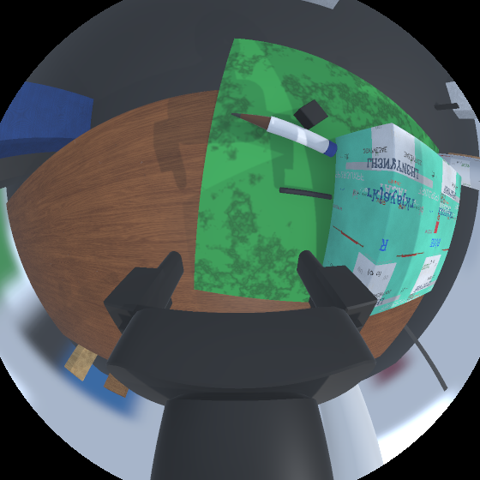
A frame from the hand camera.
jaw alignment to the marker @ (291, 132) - 54 mm to the right / 117 mm up
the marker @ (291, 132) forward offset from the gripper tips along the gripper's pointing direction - 61 mm
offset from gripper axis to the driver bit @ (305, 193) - 77 mm to the right / 50 mm up
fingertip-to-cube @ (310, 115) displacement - 74 mm to the right / 139 mm up / 54 mm forward
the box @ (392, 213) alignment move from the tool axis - 123 mm to the right / 51 mm up
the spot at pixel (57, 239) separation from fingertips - 423 mm
